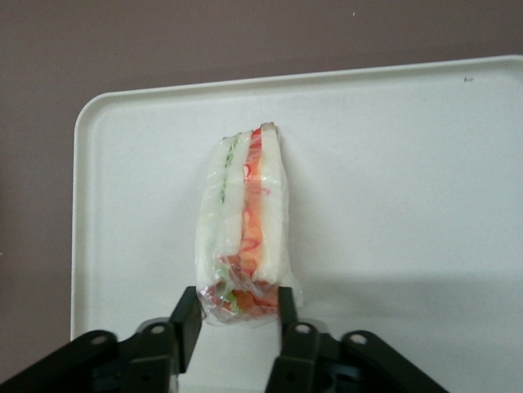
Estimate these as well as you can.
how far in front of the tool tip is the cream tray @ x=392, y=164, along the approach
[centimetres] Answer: 8.9cm.
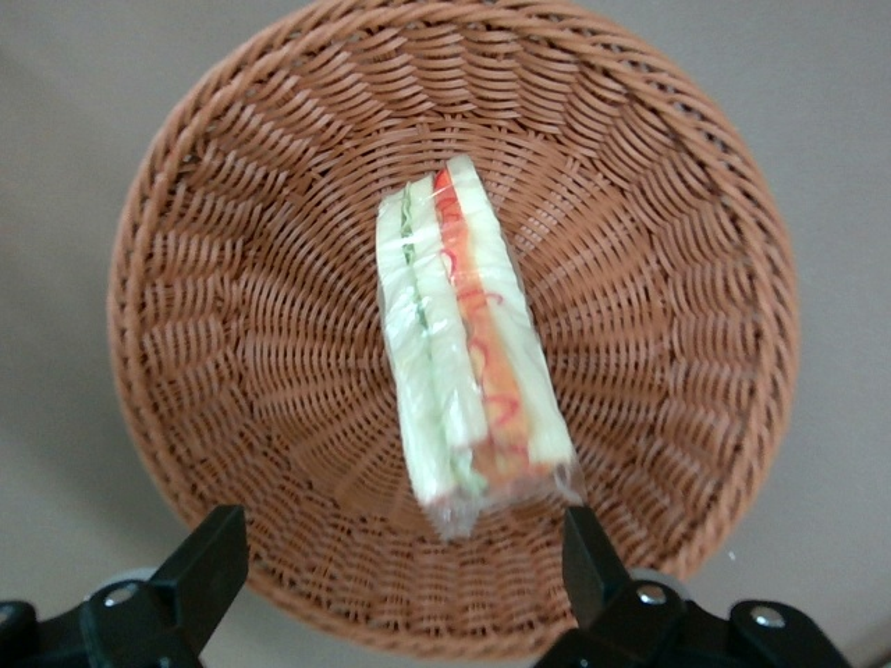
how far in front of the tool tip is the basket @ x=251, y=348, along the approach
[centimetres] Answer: 12.6cm.
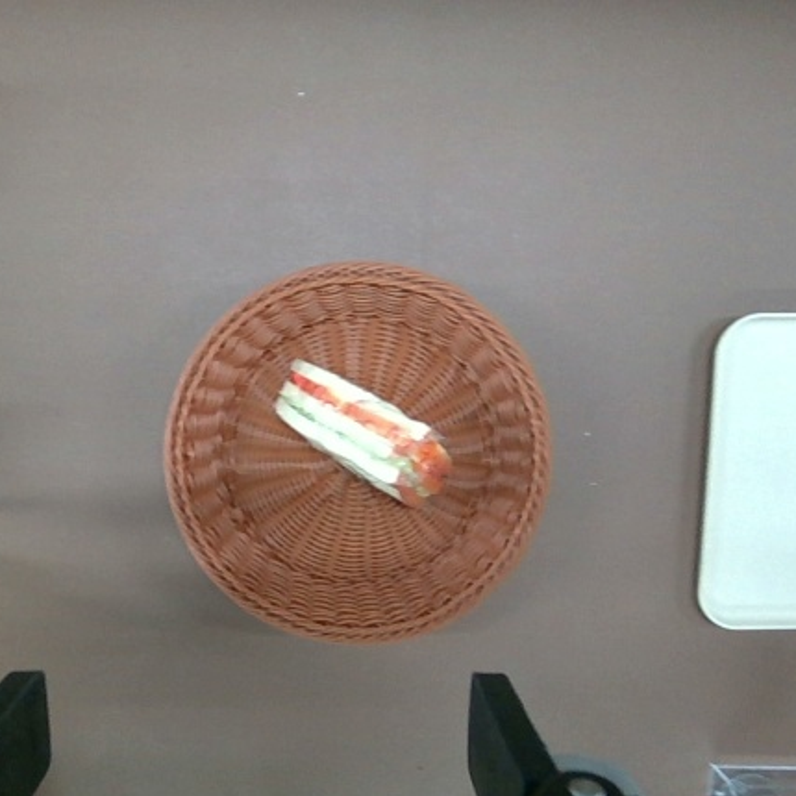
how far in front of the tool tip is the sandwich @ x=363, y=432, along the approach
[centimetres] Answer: 33.7cm.
